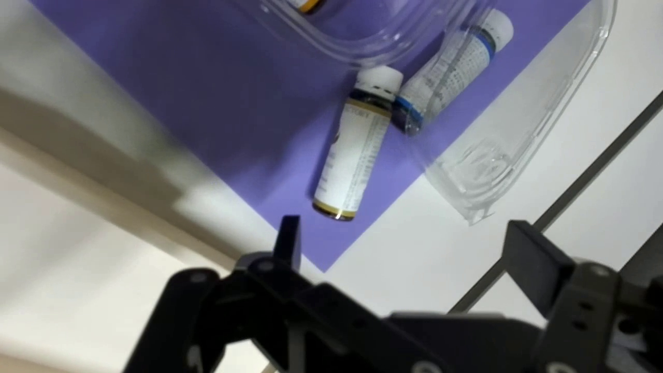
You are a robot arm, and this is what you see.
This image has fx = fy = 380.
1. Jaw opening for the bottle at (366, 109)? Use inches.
roughly 0.9 inches
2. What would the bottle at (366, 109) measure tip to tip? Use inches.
roughly 3.2 inches
